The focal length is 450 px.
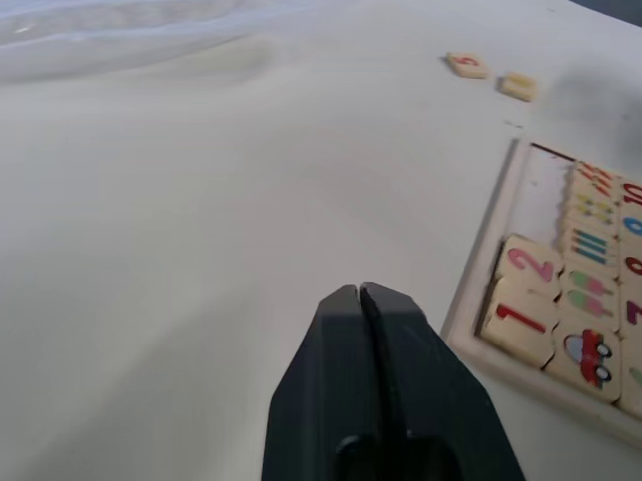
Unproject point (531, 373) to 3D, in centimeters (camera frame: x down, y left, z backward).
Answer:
(5.0, -8.0, -16.9)

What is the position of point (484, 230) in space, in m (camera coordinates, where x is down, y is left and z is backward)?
(-0.005, -0.084, -0.231)

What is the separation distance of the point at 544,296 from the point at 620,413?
52 millimetres

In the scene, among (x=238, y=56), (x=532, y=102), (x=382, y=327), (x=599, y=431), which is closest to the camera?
(x=382, y=327)

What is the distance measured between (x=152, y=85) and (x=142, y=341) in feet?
0.570

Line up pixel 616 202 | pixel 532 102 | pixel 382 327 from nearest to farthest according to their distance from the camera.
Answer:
1. pixel 382 327
2. pixel 616 202
3. pixel 532 102

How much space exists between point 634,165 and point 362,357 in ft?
1.095

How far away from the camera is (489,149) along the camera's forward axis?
0.960ft

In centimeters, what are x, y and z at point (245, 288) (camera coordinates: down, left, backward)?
(1.9, 2.9, -17.4)

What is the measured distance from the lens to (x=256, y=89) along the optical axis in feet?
0.939

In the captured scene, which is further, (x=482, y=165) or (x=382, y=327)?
(x=482, y=165)

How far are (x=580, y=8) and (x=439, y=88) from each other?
0.440 metres

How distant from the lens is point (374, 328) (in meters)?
0.078

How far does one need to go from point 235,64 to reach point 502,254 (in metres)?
0.209

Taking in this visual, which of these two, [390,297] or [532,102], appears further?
[532,102]

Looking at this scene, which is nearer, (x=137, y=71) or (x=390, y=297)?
(x=390, y=297)

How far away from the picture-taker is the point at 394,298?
0.284ft

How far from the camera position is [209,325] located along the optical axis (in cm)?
16.0

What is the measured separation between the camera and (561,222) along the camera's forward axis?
242 mm

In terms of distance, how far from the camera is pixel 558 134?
0.328m

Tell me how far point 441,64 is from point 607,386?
29.1 cm

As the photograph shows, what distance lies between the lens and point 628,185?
27.9 centimetres

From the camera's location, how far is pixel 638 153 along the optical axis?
12.97 inches
